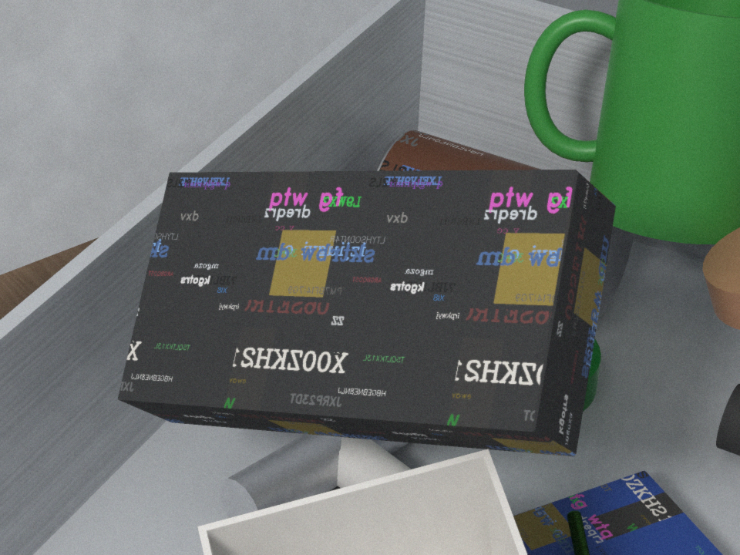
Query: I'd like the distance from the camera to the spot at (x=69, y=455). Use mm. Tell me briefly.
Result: 752 millimetres or so.
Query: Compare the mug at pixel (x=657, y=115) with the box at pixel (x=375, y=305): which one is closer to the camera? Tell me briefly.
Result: Looks like the box.
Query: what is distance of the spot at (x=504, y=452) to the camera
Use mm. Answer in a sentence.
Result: I'd estimate 811 millimetres.
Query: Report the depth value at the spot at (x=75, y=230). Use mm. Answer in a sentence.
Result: It's about 1153 millimetres away.
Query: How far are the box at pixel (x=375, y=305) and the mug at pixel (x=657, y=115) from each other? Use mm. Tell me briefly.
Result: Estimated: 213 millimetres.
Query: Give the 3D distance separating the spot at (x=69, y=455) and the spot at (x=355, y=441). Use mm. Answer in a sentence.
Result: They're about 121 millimetres apart.
